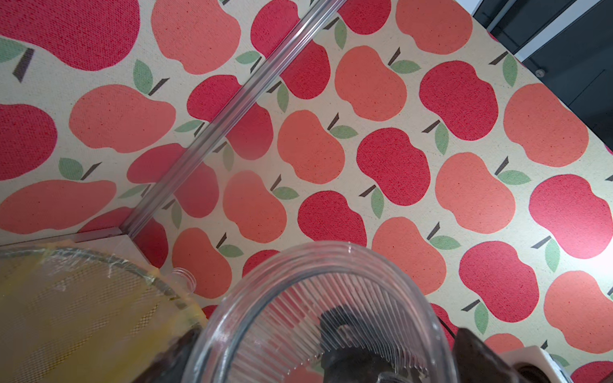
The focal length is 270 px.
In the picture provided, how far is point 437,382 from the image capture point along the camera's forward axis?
74 millimetres

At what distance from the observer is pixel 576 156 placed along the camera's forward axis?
0.54 m

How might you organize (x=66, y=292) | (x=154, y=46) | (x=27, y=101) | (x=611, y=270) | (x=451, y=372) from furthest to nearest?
(x=611, y=270) > (x=154, y=46) > (x=27, y=101) > (x=66, y=292) > (x=451, y=372)

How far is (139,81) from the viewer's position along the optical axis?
488 millimetres

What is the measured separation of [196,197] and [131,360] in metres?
0.49

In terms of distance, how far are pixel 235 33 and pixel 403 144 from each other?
0.43 m

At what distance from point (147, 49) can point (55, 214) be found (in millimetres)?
358

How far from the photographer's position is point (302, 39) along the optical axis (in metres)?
0.66

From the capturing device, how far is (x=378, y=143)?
63.9 centimetres

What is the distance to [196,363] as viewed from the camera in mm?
82

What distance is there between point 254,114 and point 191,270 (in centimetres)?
41.8

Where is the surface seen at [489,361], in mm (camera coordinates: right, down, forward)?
(52, 45, 73)

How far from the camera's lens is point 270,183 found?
701 millimetres

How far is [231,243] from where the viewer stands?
724mm

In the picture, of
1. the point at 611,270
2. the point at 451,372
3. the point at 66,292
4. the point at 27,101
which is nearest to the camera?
the point at 451,372

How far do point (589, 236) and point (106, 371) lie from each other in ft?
2.83

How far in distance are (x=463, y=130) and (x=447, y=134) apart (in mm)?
37

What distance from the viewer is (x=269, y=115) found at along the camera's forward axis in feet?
2.31

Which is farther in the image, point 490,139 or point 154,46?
point 490,139

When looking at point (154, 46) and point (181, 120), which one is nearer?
point (154, 46)

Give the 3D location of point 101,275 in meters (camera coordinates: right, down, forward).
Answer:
(-0.202, 0.078, 0.289)

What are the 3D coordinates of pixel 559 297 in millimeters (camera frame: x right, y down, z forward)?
(566, 222, 557)

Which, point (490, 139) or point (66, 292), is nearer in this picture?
point (66, 292)
